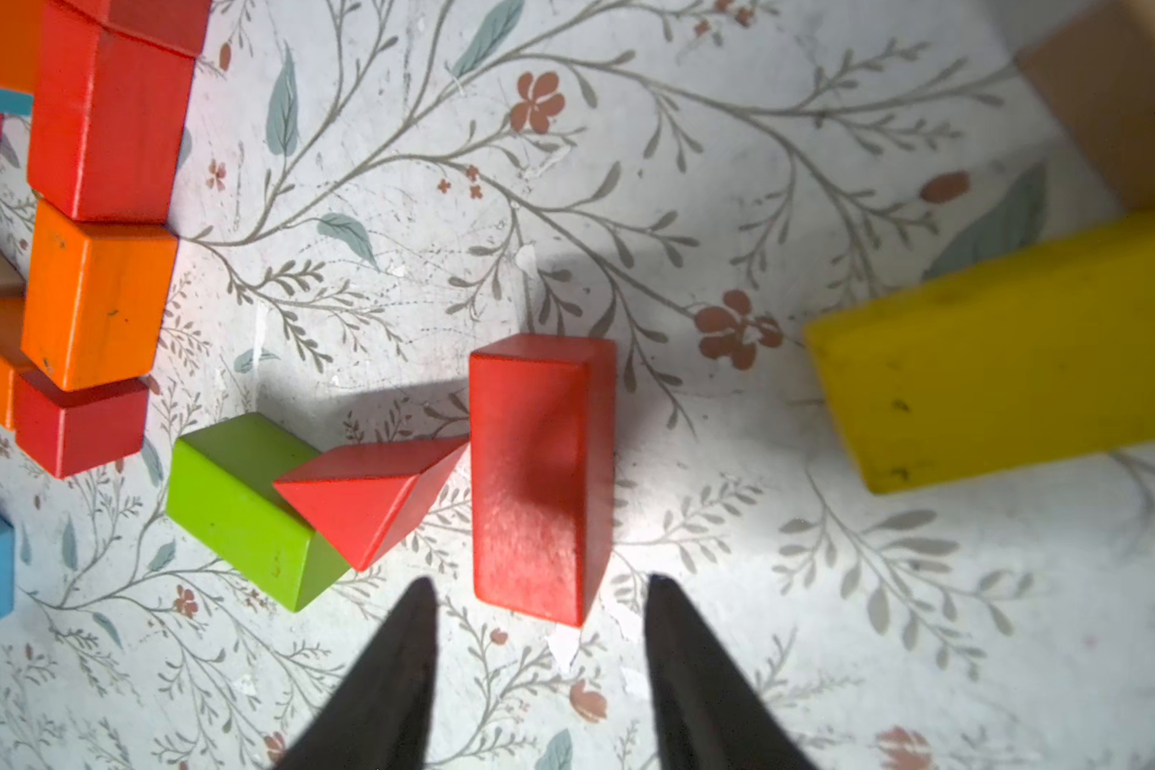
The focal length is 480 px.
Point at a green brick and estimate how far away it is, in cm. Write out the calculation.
Location: (239, 505)
Edge pixels: (182, 436), (349, 568)
Size in the image = sqrt((349 - 182)**2 + (568 - 436)**2) = 213 px
Real size ~ 6.8 cm
Distance from the camera = focal length * real size / size in the image = 480 * 6.8 / 213 = 15.3 cm
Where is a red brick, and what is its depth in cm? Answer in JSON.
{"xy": [538, 476], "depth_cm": 11.1}
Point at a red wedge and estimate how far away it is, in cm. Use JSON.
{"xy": [365, 499], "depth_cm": 13.3}
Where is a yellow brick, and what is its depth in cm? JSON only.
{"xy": [1029, 341], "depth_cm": 8.0}
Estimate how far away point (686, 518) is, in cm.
13.0
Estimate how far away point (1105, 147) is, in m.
0.087
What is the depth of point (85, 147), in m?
0.157
